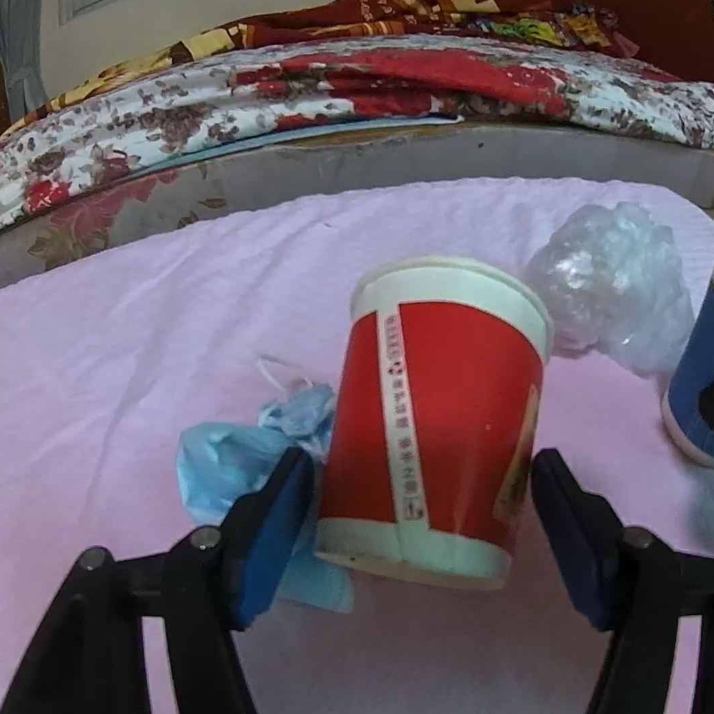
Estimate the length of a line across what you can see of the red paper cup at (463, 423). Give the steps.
Real span ~ 5.2 cm
Opposite edges: (336, 402), (534, 436)
Apparent span = sqrt((534 - 336)**2 + (436 - 402)**2) = 201 px
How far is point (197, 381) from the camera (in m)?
0.169
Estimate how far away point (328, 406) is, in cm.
13.6
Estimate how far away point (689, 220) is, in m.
0.295
